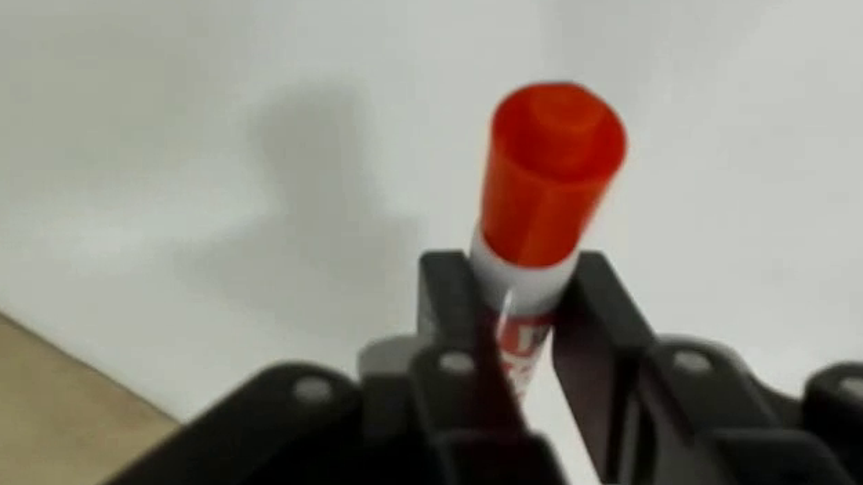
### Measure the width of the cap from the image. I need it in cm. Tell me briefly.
I'd estimate 1.6 cm.

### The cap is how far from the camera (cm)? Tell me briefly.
Looks like 12.8 cm.

